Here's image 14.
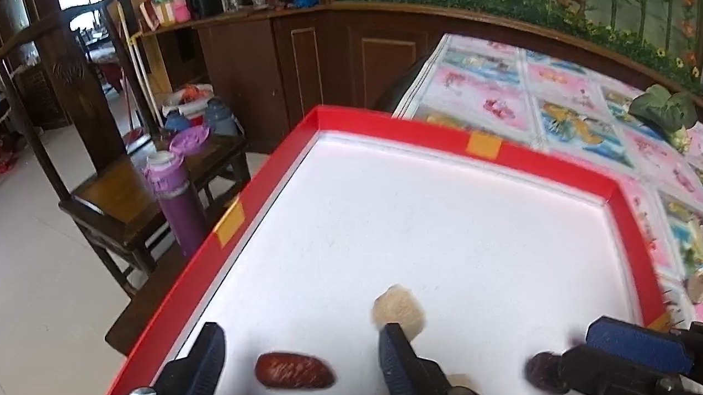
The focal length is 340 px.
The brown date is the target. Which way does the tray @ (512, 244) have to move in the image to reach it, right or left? Left.
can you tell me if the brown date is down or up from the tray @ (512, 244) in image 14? Down.
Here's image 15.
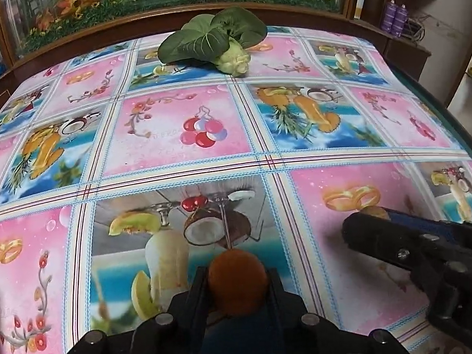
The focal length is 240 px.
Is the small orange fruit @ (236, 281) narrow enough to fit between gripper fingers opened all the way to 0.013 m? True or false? False.
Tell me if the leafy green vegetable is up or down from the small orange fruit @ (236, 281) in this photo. Up.
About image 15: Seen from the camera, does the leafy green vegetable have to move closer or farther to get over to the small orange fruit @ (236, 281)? Closer.
